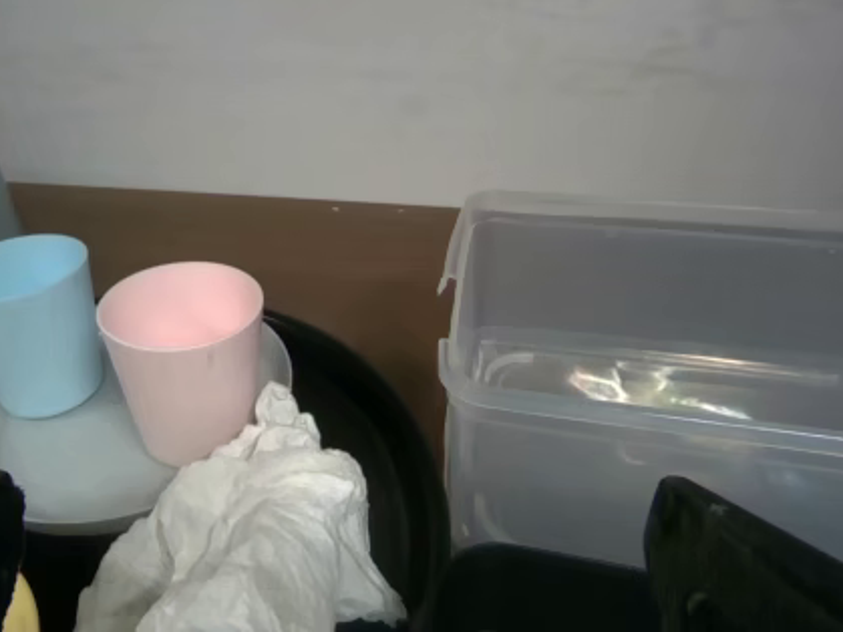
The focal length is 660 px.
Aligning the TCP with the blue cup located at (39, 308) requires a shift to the left.
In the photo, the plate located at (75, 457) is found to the left of the gripper.
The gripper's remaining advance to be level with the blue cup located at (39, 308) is 8.4 in.
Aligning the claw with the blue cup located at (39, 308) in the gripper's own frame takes 5.7 in to the left and 3.2 in down.
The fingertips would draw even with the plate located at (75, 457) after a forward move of 7.7 in.
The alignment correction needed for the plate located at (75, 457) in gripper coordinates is 5.3 in to the left and 6.3 in down.
